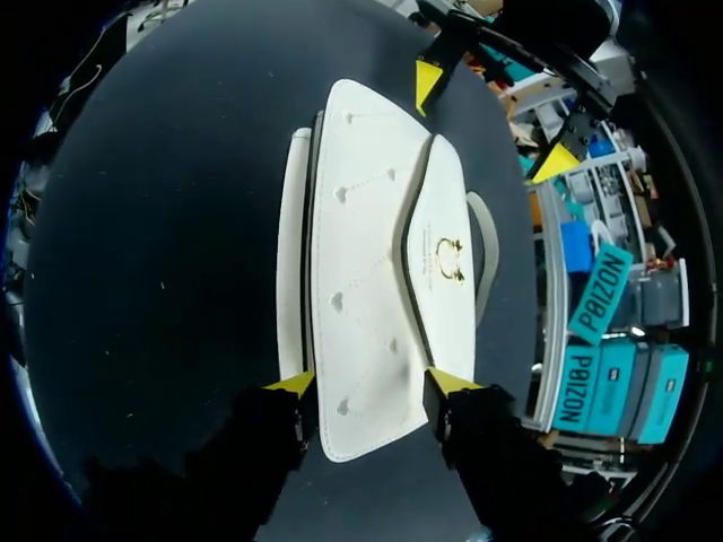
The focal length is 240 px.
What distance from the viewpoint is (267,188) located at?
134mm

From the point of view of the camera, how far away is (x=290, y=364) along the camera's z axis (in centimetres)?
13.5

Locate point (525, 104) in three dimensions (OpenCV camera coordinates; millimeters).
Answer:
(2026, -2347, 2042)

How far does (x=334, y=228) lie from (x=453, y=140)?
0.257m

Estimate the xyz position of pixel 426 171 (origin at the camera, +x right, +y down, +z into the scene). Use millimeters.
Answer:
(33, -68, 136)

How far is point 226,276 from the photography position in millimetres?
118

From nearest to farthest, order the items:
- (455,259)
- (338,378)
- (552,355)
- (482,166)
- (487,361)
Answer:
(338,378) → (455,259) → (487,361) → (482,166) → (552,355)

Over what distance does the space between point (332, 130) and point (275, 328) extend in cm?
11.3

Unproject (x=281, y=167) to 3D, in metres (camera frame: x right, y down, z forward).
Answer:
(-0.062, -0.076, 0.140)

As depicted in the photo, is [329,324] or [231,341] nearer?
[329,324]

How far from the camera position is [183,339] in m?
0.099

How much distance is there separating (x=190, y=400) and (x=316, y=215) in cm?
12.8

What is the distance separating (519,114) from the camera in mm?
2241

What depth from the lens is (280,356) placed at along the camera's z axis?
132 mm

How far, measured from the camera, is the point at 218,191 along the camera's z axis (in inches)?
4.57

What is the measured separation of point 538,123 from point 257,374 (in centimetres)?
387.6

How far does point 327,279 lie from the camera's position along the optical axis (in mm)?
97

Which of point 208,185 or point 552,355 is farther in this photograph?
point 552,355

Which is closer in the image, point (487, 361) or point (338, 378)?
point (338, 378)

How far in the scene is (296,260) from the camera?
14.3 cm

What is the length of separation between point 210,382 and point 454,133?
0.365 metres

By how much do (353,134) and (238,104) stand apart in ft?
0.351

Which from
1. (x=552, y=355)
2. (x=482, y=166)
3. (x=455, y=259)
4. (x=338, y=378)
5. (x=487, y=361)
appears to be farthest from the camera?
(x=552, y=355)
